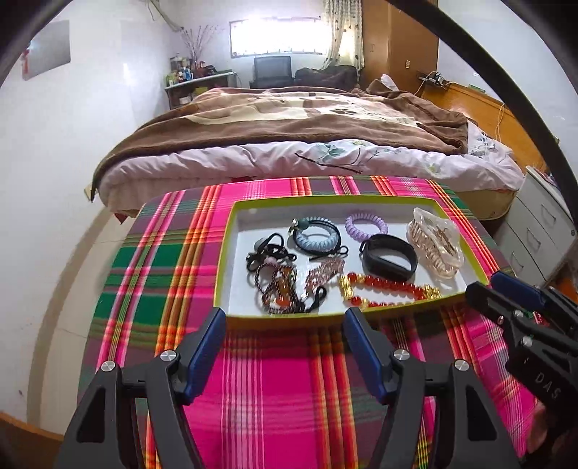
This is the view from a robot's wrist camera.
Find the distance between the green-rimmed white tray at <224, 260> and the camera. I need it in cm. 20.8 centimetres
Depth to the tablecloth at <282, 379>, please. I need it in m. 0.156 metres
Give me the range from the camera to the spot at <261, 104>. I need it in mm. 884 millimetres
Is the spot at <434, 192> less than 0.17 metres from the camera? no
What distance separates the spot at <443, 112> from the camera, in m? 0.934 metres
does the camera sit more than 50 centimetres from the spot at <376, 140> yes
